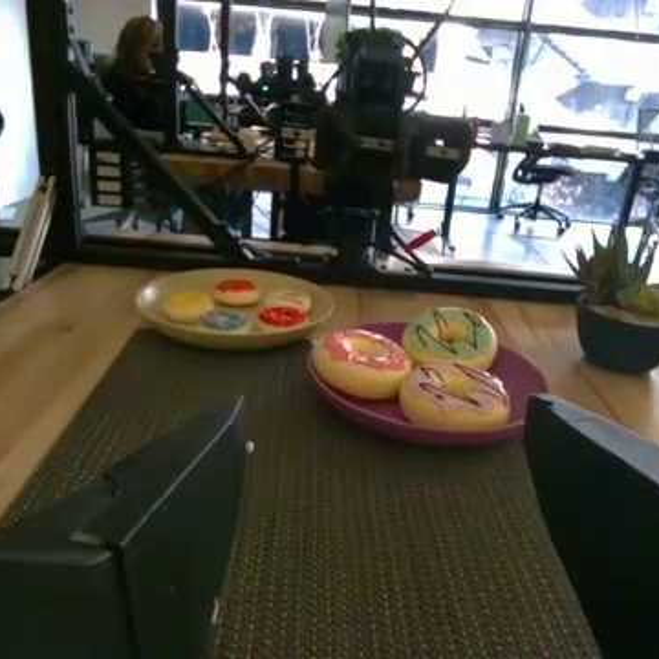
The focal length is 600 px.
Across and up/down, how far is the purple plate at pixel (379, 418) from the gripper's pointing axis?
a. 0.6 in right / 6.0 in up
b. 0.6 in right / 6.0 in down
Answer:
b
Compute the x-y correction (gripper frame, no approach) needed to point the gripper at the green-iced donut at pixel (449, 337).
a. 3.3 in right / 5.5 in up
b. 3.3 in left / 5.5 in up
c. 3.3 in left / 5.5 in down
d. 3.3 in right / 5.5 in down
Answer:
d
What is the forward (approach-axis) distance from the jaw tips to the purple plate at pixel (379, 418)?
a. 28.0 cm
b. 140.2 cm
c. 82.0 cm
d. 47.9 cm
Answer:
a
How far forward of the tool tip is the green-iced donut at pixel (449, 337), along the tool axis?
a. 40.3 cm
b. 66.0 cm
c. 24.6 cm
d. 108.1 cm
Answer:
a
